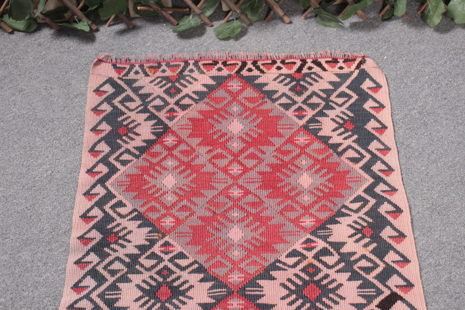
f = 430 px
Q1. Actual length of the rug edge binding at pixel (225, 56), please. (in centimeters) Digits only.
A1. 78.0

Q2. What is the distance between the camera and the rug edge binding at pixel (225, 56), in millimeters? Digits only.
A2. 1246

